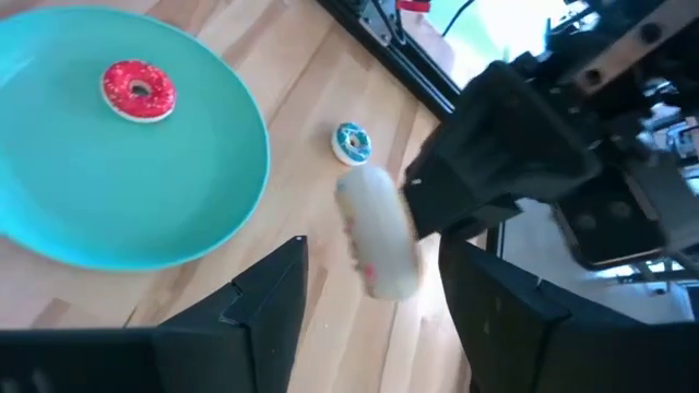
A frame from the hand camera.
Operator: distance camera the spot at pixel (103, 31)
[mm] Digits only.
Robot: 262
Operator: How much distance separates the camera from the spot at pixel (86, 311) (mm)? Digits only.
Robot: 224
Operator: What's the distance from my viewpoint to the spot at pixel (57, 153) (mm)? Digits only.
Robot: 233
